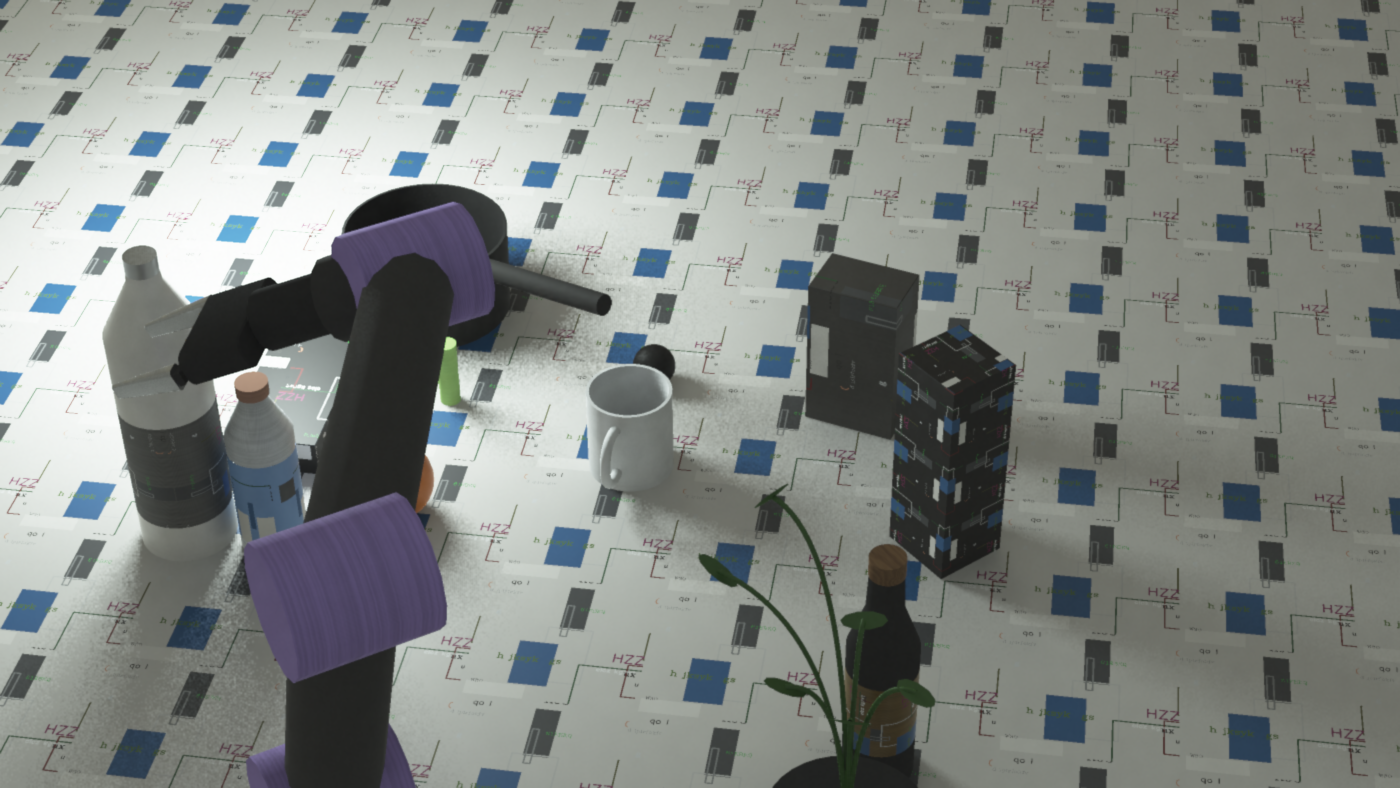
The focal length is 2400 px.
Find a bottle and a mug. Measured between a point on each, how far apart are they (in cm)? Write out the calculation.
Bottle: at (262, 461), depth ~ 213.1 cm
Mug: at (630, 427), depth ~ 222.6 cm
Offset across the image ~ 32.5 cm
Depth offset = 222.6 - 213.1 = 9.5 cm
Distance = sqrt(offset across the image**2 + depth offset**2) = sqrt(32.5**2 + 9.5**2) = 33.9 cm
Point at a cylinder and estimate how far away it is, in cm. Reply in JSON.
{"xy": [449, 375], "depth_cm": 235.6}
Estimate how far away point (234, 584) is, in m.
2.176
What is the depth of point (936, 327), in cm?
247.5
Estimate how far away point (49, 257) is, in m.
2.589
